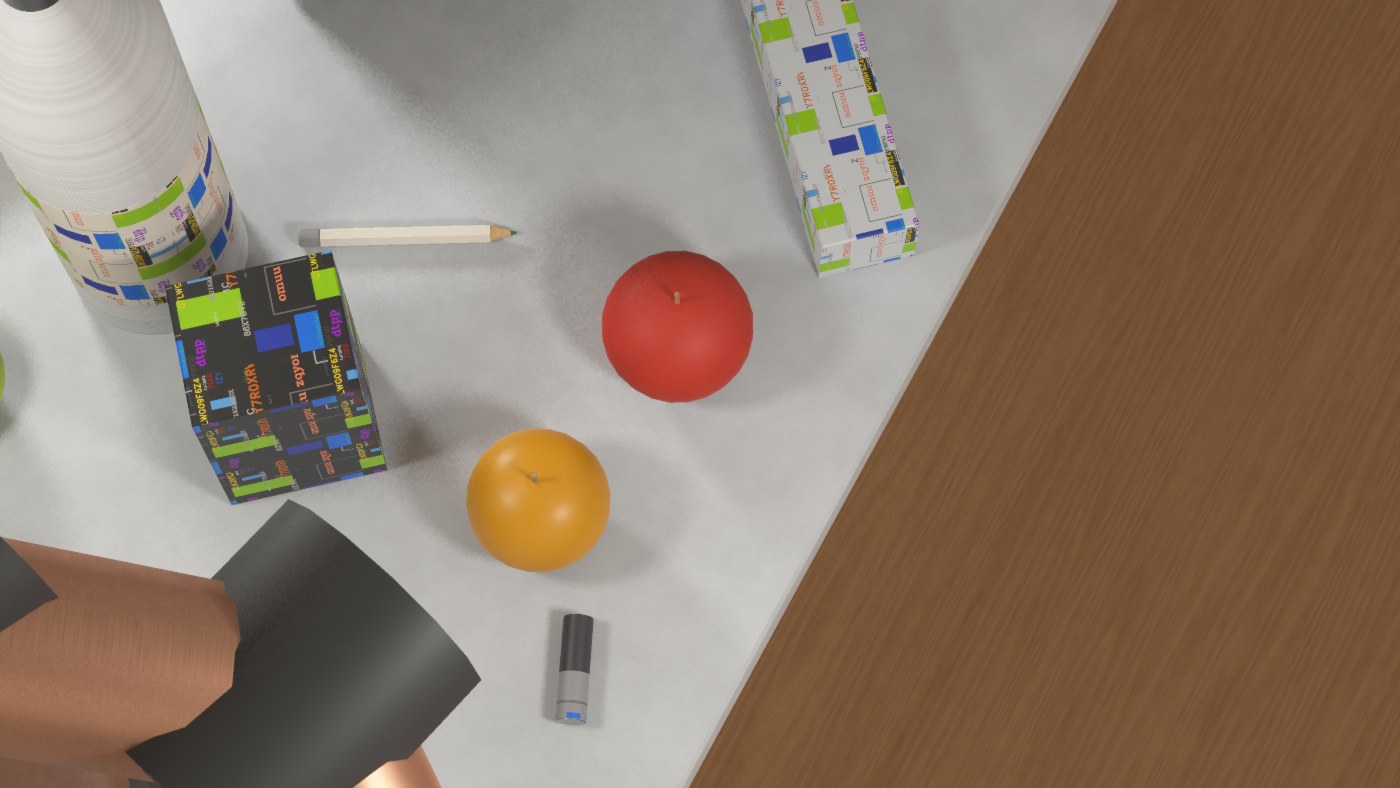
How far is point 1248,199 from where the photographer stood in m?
2.418

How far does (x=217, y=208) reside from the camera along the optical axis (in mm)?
1398

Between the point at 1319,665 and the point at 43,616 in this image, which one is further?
the point at 1319,665

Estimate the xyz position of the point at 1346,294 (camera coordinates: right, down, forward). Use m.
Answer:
(0.512, -0.079, 2.391)

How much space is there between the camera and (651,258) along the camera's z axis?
55.98 inches

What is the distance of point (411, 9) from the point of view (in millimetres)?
1524

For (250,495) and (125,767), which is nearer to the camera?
(125,767)

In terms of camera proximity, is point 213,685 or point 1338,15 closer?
point 213,685

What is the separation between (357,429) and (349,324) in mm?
48

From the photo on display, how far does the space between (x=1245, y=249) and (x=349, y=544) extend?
147.2 cm

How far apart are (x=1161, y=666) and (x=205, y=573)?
105.1 cm

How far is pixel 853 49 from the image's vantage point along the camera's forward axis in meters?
1.471

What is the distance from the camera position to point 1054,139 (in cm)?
243.5

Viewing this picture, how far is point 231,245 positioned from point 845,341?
0.980ft

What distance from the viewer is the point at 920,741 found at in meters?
2.275

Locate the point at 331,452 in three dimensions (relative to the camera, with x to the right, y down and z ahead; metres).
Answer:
(-0.171, 0.027, 1.401)

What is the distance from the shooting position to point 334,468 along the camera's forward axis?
1423 millimetres
